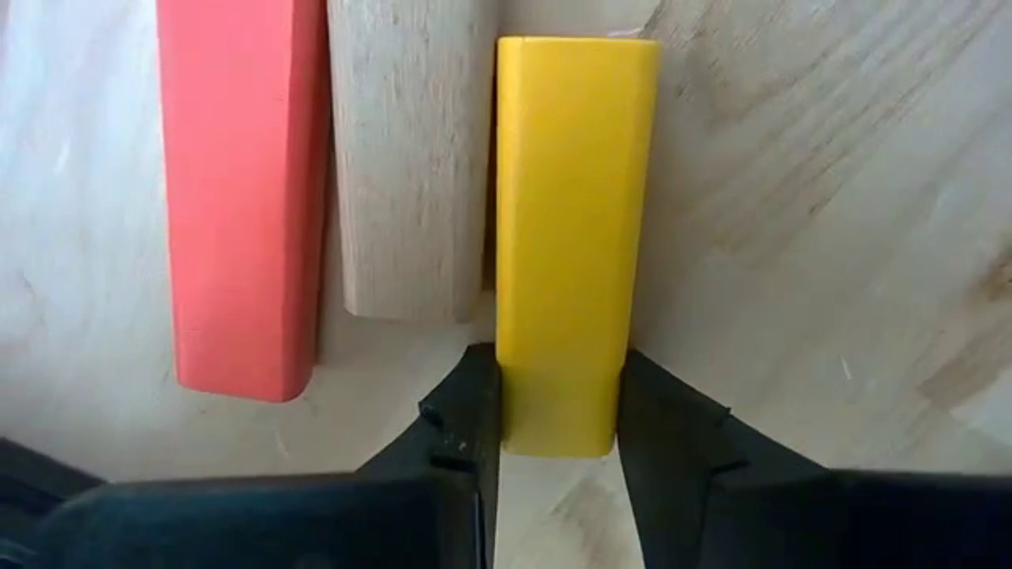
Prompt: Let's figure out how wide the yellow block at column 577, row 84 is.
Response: 2.3 centimetres

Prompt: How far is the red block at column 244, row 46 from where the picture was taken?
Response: 7.6 centimetres

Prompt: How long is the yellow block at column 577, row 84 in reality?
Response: 7.1 centimetres

